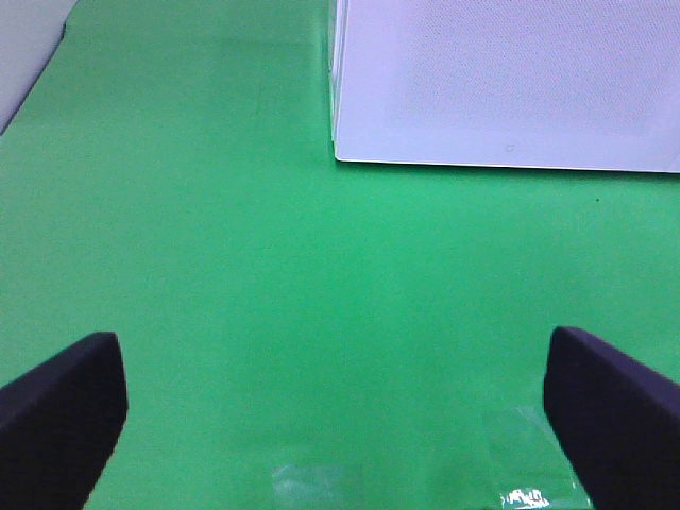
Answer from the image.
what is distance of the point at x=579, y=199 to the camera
Along the camera's viewing axis, the point at x=579, y=199 is 52.3 cm out.
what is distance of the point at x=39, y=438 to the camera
Along the camera's viewing axis, the point at x=39, y=438 is 8.8 cm out.
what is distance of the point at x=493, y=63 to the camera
Along the camera's viewing axis, the point at x=493, y=63 is 45.1 cm out.
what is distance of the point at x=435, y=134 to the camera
Along the camera's viewing axis, the point at x=435, y=134 is 50.5 cm out.
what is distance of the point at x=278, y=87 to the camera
Along the camera's viewing axis, the point at x=278, y=87 is 63.8 cm out.
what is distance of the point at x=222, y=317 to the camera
Along the camera's viewing axis, the point at x=222, y=317 is 41.6 cm out.
